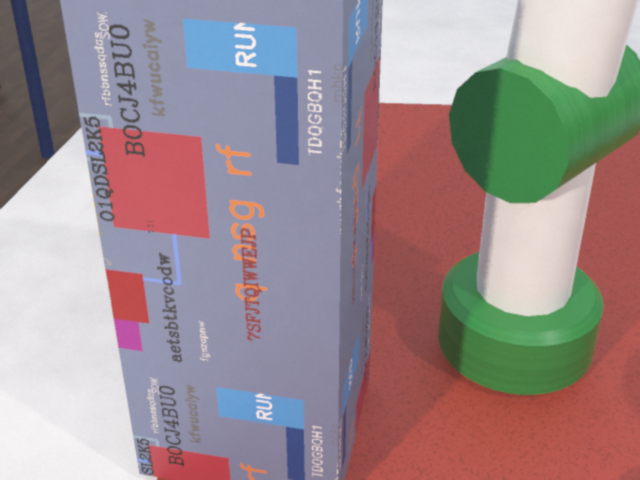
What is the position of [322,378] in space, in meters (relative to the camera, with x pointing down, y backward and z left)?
(0.046, -0.311, -0.001)

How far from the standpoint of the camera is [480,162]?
352mm

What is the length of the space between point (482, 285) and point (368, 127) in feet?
0.38

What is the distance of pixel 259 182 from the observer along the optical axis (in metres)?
0.27

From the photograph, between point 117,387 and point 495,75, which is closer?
point 495,75

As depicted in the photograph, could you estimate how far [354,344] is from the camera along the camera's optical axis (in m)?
0.34

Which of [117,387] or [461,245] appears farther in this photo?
[461,245]

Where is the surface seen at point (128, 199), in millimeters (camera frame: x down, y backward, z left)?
(-12, -286, 59)

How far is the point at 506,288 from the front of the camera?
0.38 m

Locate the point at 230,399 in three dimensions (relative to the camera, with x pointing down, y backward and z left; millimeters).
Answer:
(56, -326, 31)

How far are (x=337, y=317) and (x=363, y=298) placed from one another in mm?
56

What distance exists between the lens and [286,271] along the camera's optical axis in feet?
0.95

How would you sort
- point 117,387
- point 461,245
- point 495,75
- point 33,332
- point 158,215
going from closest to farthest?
point 158,215 < point 495,75 < point 117,387 < point 33,332 < point 461,245

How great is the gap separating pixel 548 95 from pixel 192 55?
13.0cm

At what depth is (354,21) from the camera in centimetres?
25.7

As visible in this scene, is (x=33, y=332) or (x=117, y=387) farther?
(x=33, y=332)

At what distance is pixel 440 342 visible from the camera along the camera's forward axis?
41.5 cm

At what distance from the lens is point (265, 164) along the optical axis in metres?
0.27

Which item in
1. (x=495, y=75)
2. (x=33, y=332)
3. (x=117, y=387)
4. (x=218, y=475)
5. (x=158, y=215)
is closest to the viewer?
(x=158, y=215)

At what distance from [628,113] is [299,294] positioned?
0.15 meters

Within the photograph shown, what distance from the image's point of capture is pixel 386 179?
1.784ft

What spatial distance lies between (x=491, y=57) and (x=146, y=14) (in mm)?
483

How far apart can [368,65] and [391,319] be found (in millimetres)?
174
